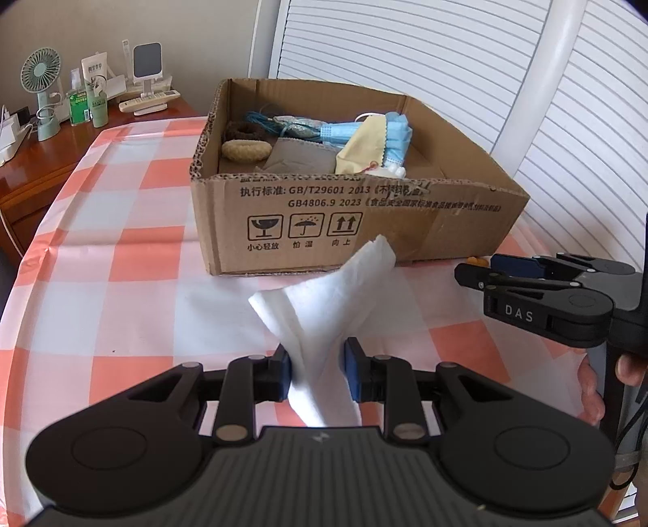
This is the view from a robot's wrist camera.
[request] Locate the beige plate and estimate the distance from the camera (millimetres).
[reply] no beige plate in this image
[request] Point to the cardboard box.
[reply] <405, 227>
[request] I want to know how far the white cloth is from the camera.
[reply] 131mm
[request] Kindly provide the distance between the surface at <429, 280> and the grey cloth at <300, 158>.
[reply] 144mm
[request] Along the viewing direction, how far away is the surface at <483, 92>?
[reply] 379mm
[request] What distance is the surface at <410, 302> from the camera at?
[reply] 204mm
